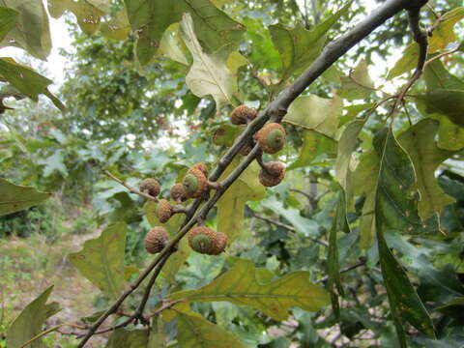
Is the thin twig at (420, 59) less than 390 millimetres away from where the picture was taken? yes
Is the green oak leaf at (261, 292) less than 200 millimetres away from where the picture was taken? no
Is the cluster of acorn at (201, 185) less than 510 millimetres away from where the picture was taken? yes
Is the brown acorn at (271, 137) less than 500 millimetres away from where the picture was taken? yes
